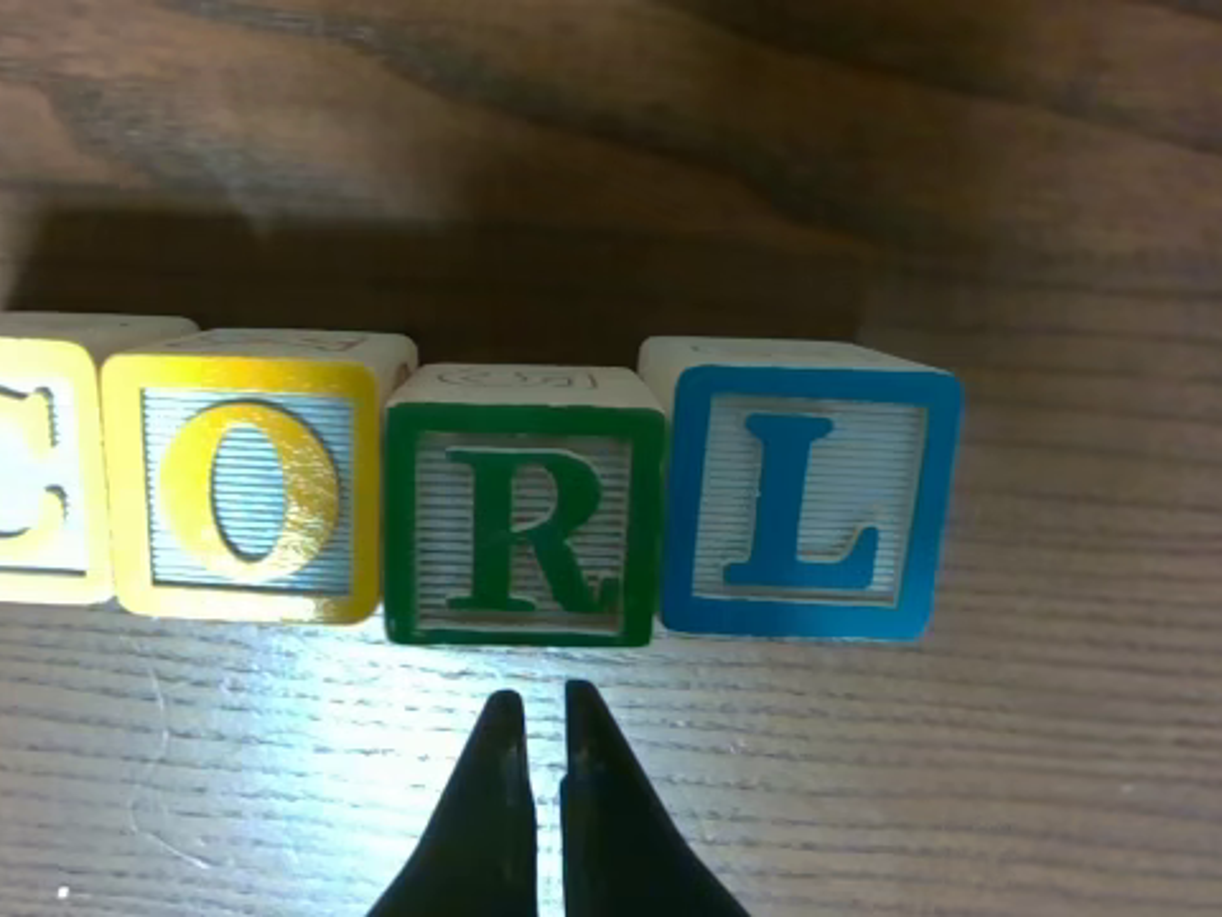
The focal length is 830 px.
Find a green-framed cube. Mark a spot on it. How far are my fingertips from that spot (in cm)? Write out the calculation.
Where the fingertips would meet: pixel (517, 758), depth ≈ 9.5 cm
Green-framed cube: pixel (523, 444), depth ≈ 8.7 cm
Ahead = object depth - fingertip depth = 8.7 - 9.5 = -0.8 cm
Right of the fingertips ≈ 0.1 cm
Down from the fingertips ≈ -3.6 cm
Distance = √(ahead² + right² + down²) = √((-0.8)² + 0.1² + (-3.6)²) = 3.7 cm
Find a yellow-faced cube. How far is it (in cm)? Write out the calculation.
Location: (240, 408)
Edge pixels: (110, 470), (379, 479)
Size in pixels = √((379 - 110)² + (479 - 470)²) = 269 px
Physical size ≈ 2.9 cm
Depth = focal length × physical size / size in pixels = 830 × 2.9 / 269 = 8.9 cm
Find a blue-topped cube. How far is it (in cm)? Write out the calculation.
Location: (813, 441)
Edge pixels: (668, 484), (948, 495)
Size in pixels = √((948 - 668)² + (495 - 484)²) = 280 px
Physical size ≈ 3.0 cm
Depth = focal length × physical size / size in pixels = 830 × 3.0 / 280 = 8.9 cm
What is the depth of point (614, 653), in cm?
12.5
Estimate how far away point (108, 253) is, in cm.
11.3
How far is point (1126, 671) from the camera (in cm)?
12.4
